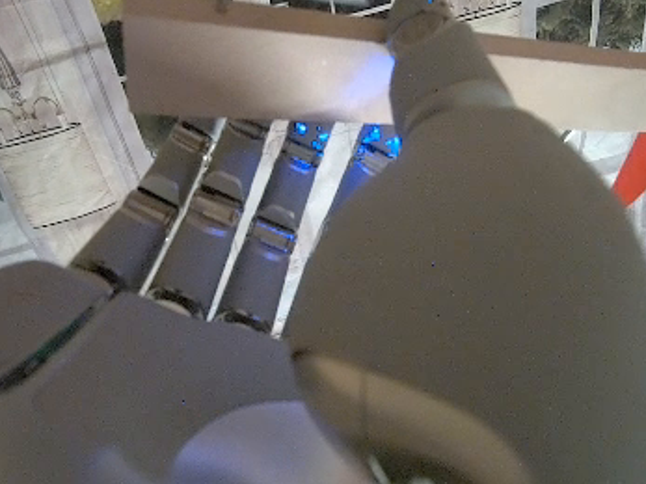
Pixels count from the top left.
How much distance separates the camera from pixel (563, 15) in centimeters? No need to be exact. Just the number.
57

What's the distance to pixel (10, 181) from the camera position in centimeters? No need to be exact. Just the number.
49

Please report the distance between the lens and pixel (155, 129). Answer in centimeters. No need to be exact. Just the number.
50

